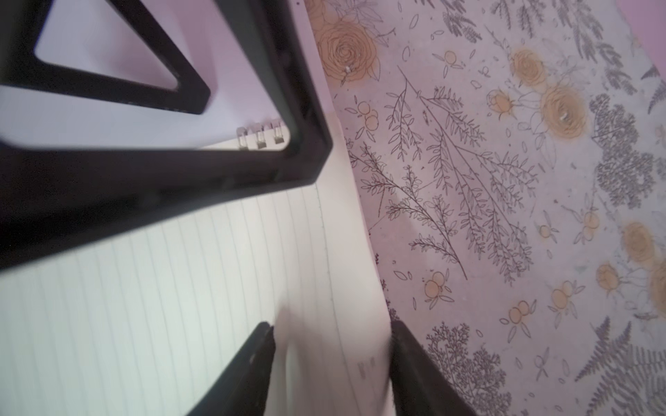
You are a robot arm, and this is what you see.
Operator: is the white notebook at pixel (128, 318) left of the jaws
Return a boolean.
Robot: true
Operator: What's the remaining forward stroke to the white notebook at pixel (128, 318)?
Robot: ~0.7 centimetres
